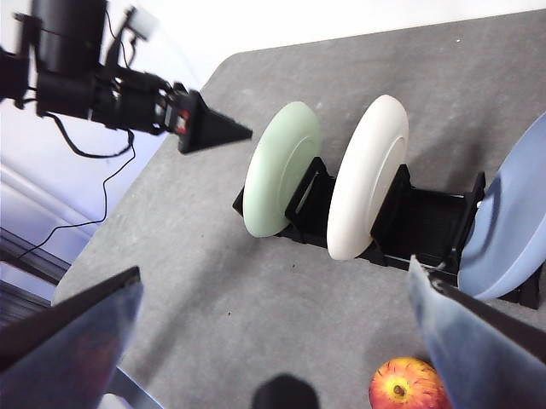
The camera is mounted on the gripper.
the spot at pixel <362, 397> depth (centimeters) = 42.6
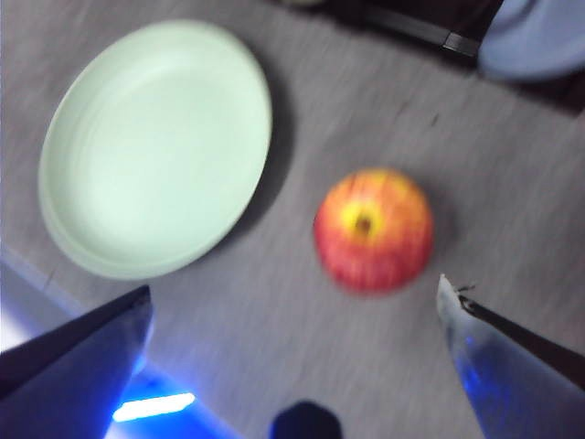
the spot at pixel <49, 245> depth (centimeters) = 35.7
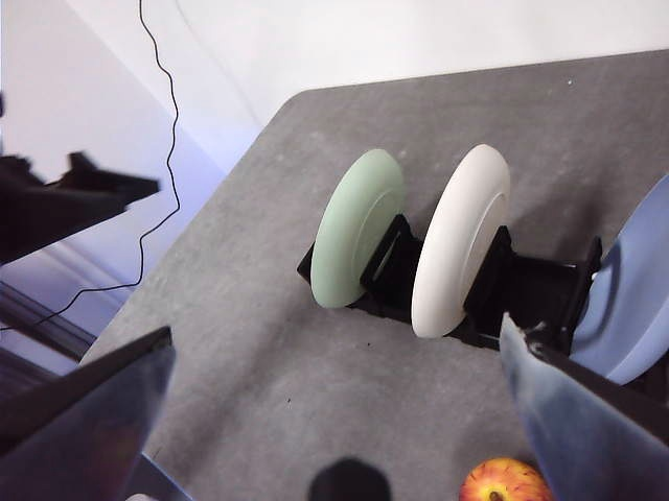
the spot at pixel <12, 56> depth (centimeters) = 110.1
